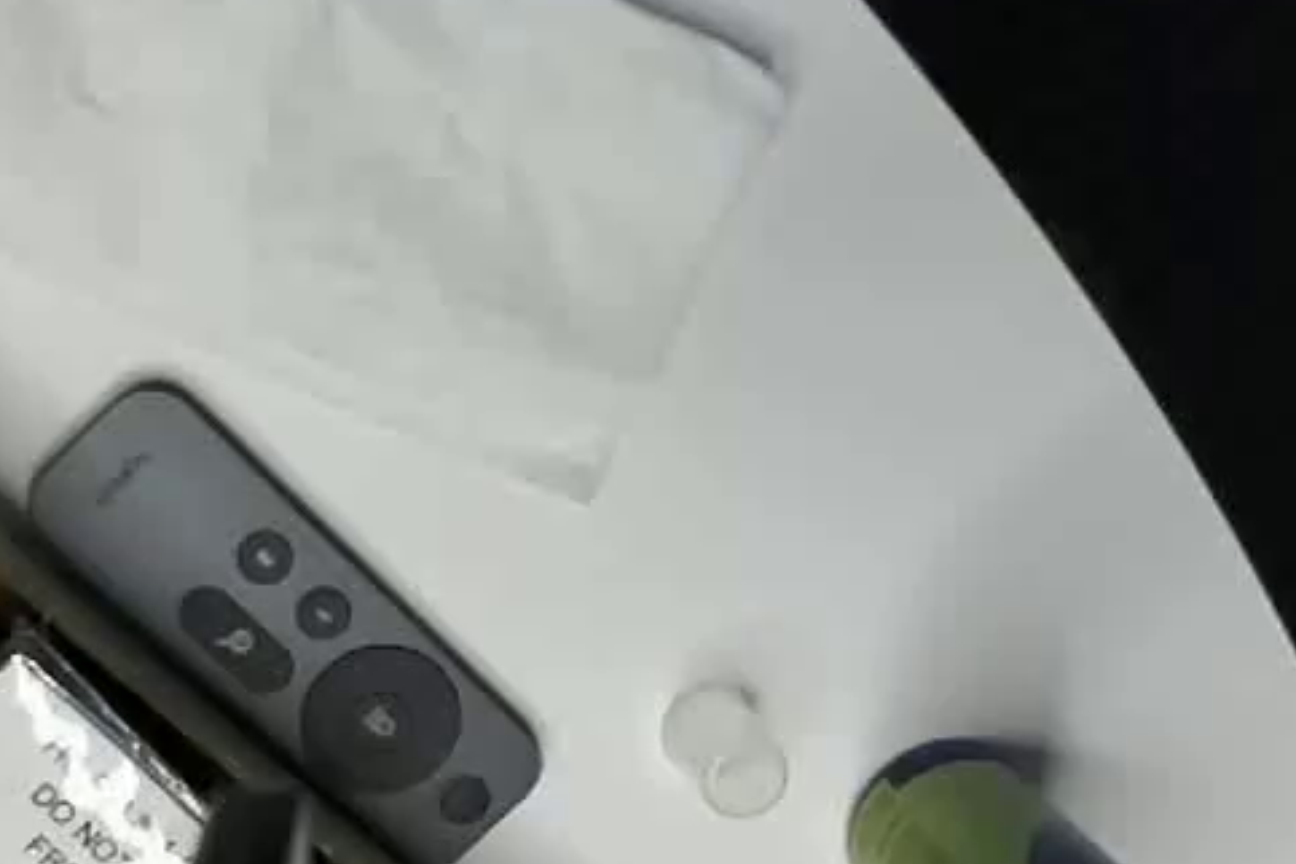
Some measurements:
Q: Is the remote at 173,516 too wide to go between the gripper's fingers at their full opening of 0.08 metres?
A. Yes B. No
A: B. No
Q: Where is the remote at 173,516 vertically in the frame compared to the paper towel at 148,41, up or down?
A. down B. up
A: A. down
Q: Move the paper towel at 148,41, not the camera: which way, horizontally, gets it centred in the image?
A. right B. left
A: A. right
